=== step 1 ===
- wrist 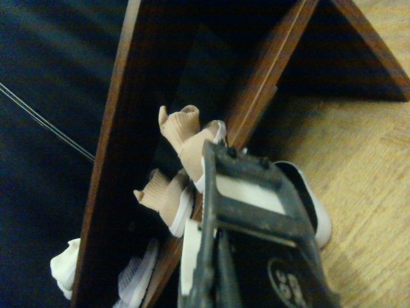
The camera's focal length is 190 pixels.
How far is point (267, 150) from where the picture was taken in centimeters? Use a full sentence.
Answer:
In this image, the depth of point (267, 150) is roughly 33 cm.
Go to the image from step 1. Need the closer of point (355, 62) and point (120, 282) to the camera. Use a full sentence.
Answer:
Checking point (355, 62) against point (120, 282), the one with less depth is point (355, 62).
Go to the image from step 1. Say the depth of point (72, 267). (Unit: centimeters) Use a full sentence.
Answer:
Measured from the camera, point (72, 267) is 32 cm away.
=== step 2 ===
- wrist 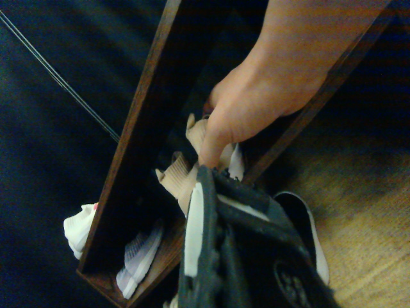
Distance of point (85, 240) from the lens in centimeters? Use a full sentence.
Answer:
Point (85, 240) has a depth from the camera of 35 cm.
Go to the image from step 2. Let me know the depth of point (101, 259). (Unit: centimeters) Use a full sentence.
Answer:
The camera is separated from point (101, 259) by 38 cm.
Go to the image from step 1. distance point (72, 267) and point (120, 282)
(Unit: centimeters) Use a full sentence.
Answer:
The distance separating point (72, 267) and point (120, 282) is roughly 8 cm.
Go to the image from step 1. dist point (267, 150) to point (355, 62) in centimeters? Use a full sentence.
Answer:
The distance separating point (267, 150) and point (355, 62) is roughly 19 cm.
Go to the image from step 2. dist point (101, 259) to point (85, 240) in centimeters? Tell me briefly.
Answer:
Straight-line distance, point (101, 259) to point (85, 240): 6 cm.
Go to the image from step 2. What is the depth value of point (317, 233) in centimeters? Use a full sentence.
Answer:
In camera coordinates, point (317, 233) has a depth of 22 cm.
